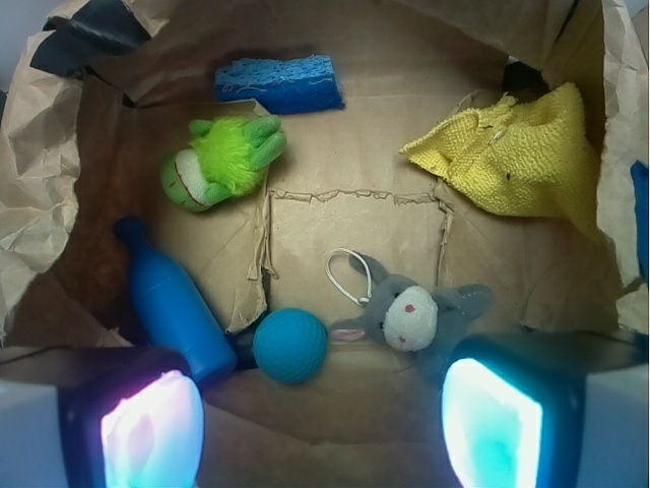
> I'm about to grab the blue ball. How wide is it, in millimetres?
39 millimetres
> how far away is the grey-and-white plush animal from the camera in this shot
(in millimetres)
159 millimetres
